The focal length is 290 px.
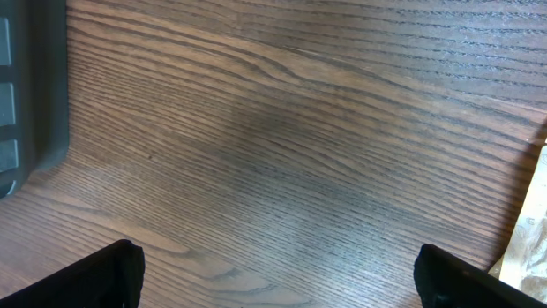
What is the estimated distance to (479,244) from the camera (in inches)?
6.41

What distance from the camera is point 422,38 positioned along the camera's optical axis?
0.478ft

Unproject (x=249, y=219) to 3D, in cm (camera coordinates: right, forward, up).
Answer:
(-1.7, 20.6, -4.7)

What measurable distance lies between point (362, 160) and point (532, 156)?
8.4 cm

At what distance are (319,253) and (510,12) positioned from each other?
16.9 centimetres

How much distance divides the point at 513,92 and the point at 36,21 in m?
0.285

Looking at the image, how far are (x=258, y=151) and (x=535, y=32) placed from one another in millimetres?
154

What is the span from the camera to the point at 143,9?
0.188 meters

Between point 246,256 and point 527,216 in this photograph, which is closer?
point 527,216

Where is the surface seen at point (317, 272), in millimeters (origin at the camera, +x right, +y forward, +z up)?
(31, 200, -83)

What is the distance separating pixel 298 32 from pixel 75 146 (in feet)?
0.670

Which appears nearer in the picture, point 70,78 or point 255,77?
point 255,77

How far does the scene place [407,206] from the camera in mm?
170

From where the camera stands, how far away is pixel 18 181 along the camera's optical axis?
0.680 feet

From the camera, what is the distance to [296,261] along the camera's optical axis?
20.3cm

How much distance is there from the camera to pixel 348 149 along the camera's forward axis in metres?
0.172

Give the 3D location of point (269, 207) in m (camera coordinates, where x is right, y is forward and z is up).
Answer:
(-0.003, 0.198, -0.037)

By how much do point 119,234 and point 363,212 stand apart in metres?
0.207

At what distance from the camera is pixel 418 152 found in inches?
6.30

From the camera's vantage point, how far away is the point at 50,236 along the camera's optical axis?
0.921 feet

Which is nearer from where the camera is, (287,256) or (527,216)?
(527,216)

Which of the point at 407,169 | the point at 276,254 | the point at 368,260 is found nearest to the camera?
the point at 407,169

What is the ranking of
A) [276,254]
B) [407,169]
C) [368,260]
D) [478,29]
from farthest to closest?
[276,254]
[368,260]
[407,169]
[478,29]
